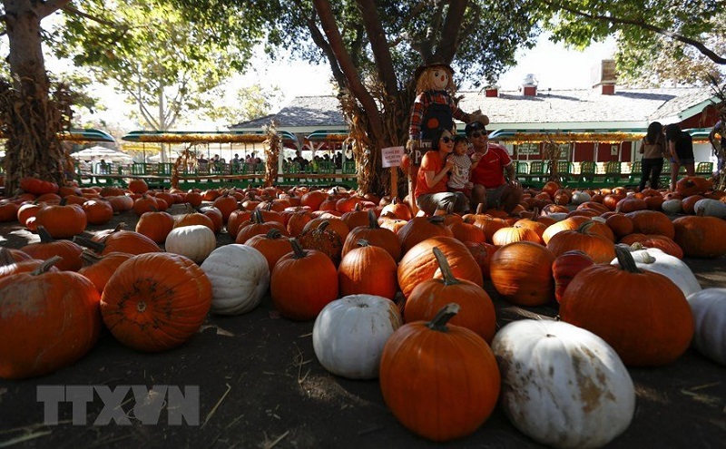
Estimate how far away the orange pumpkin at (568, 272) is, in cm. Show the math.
Endpoints: (592, 260), (556, 301)
Real size ≈ 35.4 cm
Size in pixels = √((592 − 556)² + (301 − 260)²) = 55 px
Focal length ≈ 390 px
Depth = focal length × real size / size in pixels = 390 × 35.4 / 55 = 251.0 cm
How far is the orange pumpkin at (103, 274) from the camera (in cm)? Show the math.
Endpoints: (133, 254), (100, 293)
Real size ≈ 31.7 cm
Size in pixels = √((133 − 100)² + (293 − 254)²) = 51 px
Depth = focal length × real size / size in pixels = 390 × 31.7 / 51 = 242.4 cm
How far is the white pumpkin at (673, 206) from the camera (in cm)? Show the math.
Endpoints: (661, 206), (682, 206)
Real size ≈ 34.3 cm
Size in pixels = 682 − 661 = 21 px
Depth = focal length × real size / size in pixels = 390 × 34.3 / 21 = 637.0 cm
